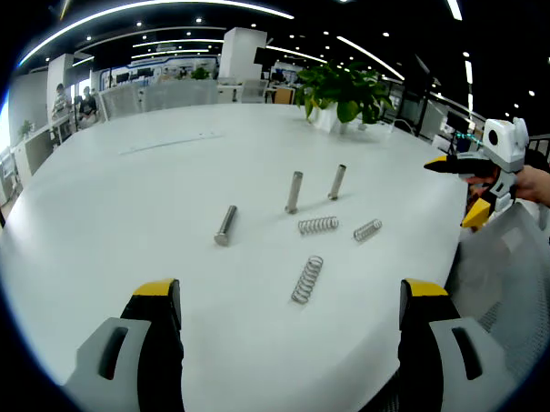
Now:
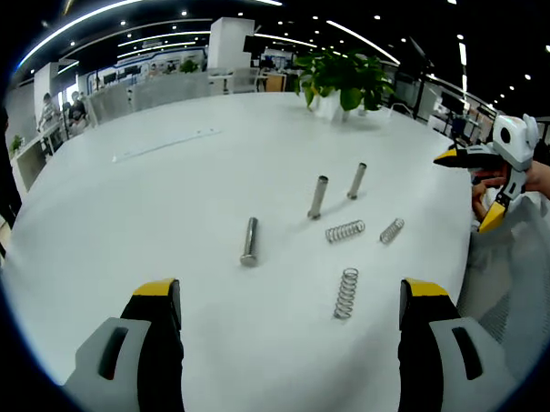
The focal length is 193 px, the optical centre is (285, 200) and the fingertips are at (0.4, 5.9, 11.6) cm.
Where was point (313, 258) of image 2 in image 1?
[282, 247]
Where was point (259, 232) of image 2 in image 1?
[236, 218]
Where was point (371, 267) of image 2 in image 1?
[340, 260]
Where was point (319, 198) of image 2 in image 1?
[295, 193]
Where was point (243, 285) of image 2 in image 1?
[212, 261]
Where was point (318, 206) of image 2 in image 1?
[295, 201]
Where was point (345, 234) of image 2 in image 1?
[318, 227]
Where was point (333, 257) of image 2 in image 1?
[302, 248]
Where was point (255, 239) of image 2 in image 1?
[230, 223]
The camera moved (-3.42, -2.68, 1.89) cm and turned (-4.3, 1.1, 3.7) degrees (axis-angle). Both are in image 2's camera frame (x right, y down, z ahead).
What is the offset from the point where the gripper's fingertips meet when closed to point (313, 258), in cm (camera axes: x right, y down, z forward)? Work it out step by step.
In image 1: (282, 247)
Lens distortion: small
With the camera's turn undone = (282, 247) rotated by (4.3, -1.1, -3.7) degrees = (281, 232)
Disparity in x = 281 - 313 = -32 px
Pixels from centre = 281 - 285 = -4 px
Depth = (focal length * move right - pixels from centre * move ahead) / disparity = (193 * (-3.42) - (-4) * 1.89) / (-32) = (-660.06 - (-7.56)) / (-32) = -652.5 / (-32) = 20.4 cm
Right of the camera ≈ 3.0 cm
Down from the camera ≈ 6.4 cm
Offset = (right, down, depth) - fingertips = (3.0, 6.4, 20.4) - (0.4, 5.9, 11.6) = (2.6, 0.5, 8.8) cm
If I closed now, would that point be between the fingertips? no
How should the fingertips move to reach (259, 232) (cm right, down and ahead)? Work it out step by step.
In image 1: (236, 218)
Lens distortion: small
With the camera's turn undone = (236, 218) rotated by (4.3, -1.1, -3.7) degrees = (233, 207)
Disparity in x = 233 - 259 = -26 px
Pixels from centre = 233 - 285 = -52 px
Depth = (focal length * move right - pixels from centre * move ahead) / disparity = (193 * (-3.42) - (-52) * 1.89) / (-26) = (-660.06 - (-98.28)) / (-26) = -561.78 / (-26) = 21.6 cm
Right of the camera = (x - centre x) * depth / focal length = (259 - 285) * 21.6 / 193 = -2.9 cm
Down from the camera = (y - centre y) * depth / focal length = (232 - 200) * 21.6 / 193 = 3.6 cm
Offset = (right, down, depth) - fingertips = (-2.9, 3.6, 21.6) - (0.4, 5.9, 11.6) = (-3.3, -2.3, 10.0) cm
If I closed now, would that point be between the fingertips? no
